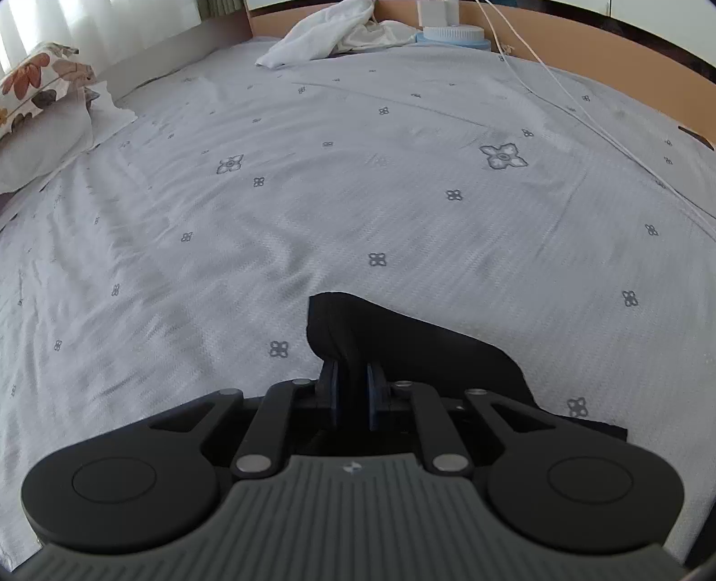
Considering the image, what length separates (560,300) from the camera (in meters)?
0.17

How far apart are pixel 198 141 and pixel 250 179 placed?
169mm

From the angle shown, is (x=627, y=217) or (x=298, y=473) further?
(x=627, y=217)

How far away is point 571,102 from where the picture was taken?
11.97 inches

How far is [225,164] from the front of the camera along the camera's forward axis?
317 millimetres

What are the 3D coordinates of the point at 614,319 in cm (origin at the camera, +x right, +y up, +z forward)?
(14.7, -1.7, 15.2)

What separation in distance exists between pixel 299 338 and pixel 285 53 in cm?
60.4

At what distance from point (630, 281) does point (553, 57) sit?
1.768ft

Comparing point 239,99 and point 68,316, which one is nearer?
point 68,316

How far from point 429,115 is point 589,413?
0.30 m

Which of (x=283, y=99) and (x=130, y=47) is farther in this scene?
(x=130, y=47)

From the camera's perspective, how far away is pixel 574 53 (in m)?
0.40

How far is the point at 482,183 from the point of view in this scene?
0.768ft

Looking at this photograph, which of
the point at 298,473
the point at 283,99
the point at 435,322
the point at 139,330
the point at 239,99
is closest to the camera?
the point at 298,473

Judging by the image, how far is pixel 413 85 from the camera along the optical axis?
0.36m

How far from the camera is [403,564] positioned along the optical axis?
0.111ft

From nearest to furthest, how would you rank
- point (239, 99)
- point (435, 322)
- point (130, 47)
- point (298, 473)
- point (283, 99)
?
point (298, 473)
point (435, 322)
point (283, 99)
point (239, 99)
point (130, 47)

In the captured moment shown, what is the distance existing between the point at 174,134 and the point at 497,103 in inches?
17.67

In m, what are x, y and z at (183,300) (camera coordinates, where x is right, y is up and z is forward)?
(-0.121, -0.008, 0.212)

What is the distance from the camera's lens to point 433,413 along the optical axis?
76mm

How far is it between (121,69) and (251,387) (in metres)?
1.30

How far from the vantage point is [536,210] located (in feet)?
0.68

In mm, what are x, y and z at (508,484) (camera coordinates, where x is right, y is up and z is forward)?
(26, -34, 48)
